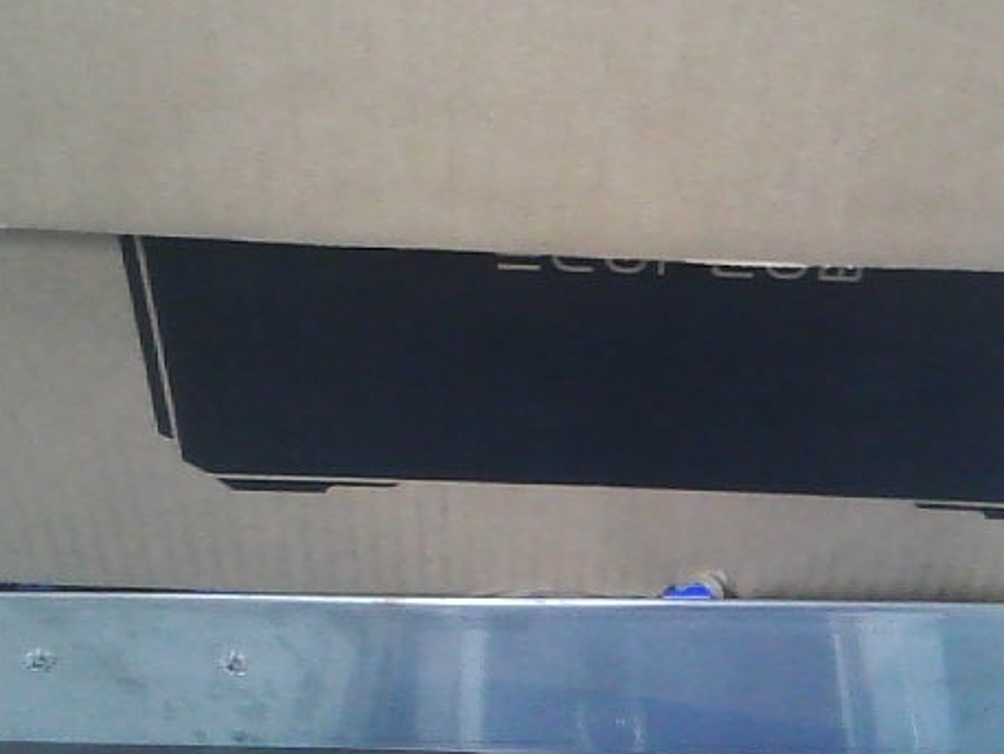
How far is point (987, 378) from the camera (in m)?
0.262
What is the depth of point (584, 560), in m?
0.294
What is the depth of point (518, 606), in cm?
29.9
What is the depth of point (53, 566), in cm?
29.7
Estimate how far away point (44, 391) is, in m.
0.266
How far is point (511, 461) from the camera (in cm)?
27.7
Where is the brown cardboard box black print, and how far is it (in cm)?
(222, 248), 24.5 cm
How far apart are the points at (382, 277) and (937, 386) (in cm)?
13.6
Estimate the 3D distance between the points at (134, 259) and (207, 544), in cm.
8.8
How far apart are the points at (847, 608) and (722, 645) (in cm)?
3.6
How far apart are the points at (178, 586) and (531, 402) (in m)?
0.119
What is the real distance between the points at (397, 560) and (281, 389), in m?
0.062
